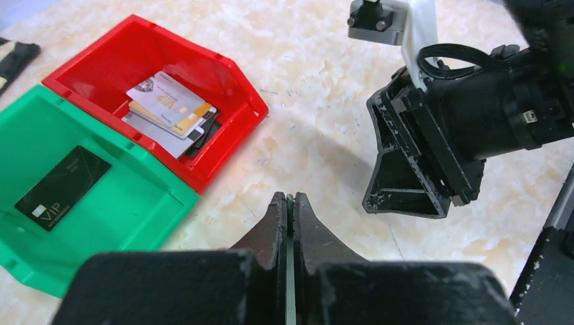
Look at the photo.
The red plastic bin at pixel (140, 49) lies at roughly 0.33 meters from the camera.
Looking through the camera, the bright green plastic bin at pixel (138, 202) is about 0.30 meters away.
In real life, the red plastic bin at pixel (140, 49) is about 0.18 meters long.
